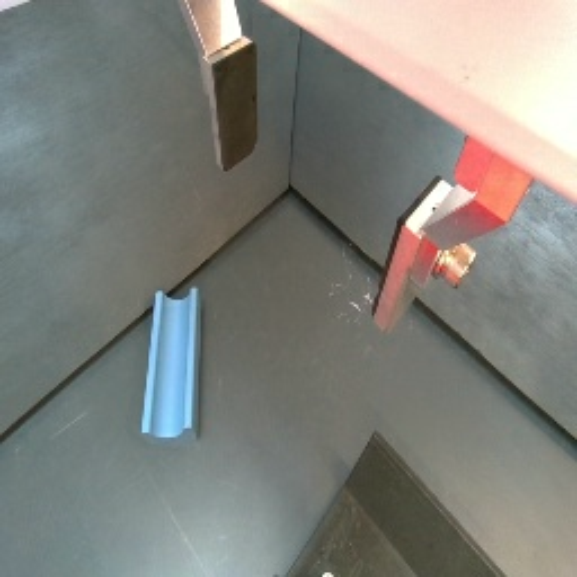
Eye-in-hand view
Camera distance of the surface at x=415, y=485? Measure in centimeters. 23 centimetres.
Camera distance of the surface at x=496, y=508? Measure in centimeters. 26 centimetres.
Camera distance of the surface at x=240, y=474? Measure in centimeters. 27 centimetres.
Camera distance of the surface at x=120, y=217? Measure in centimeters. 31 centimetres.
Camera distance of the surface at x=375, y=102? Measure in centimeters. 36 centimetres.
Camera distance of the surface at x=100, y=43? Measure in centimeters. 30 centimetres.
